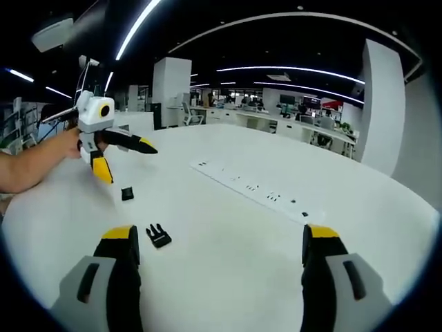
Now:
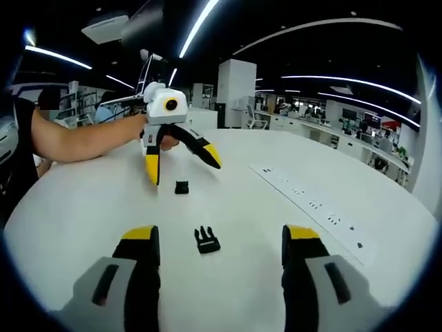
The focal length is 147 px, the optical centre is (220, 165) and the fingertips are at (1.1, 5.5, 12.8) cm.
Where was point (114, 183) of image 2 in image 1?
[65, 201]
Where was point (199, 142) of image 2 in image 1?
[132, 139]
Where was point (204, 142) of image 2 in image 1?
[136, 137]
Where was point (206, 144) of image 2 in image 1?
[139, 139]
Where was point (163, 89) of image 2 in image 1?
[94, 97]
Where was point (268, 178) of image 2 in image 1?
[205, 170]
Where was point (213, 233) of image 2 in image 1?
[162, 228]
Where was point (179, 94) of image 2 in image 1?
[109, 99]
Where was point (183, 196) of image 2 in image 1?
[129, 201]
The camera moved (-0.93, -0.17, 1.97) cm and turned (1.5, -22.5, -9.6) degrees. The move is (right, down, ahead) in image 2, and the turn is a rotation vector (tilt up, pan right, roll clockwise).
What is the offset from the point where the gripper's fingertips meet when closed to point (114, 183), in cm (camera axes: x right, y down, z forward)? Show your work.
Same point in image 1: (65, 201)
Lens distortion: too large to triangulate
Depth by eye ~ 21.1 cm
Right of the camera ~ -18.9 cm
Down from the camera ~ 3.2 cm
From the fingertips = (right, down, depth) - fingertips = (-18.9, 3.2, 21.1) - (1.1, 5.5, 12.8) = (-20.0, -2.3, 8.3) cm
Between the fingers? no
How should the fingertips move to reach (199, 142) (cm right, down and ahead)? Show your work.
Same point in image 1: (132, 139)
Lens distortion: too large to triangulate
Depth by eye ~ 24.7 cm
Right of the camera ~ -3.6 cm
Down from the camera ~ -4.0 cm
From the fingertips = (right, down, depth) - fingertips = (-3.6, -4.0, 24.7) - (1.1, 5.5, 12.8) = (-4.7, -9.5, 11.9) cm
Between the fingers? no
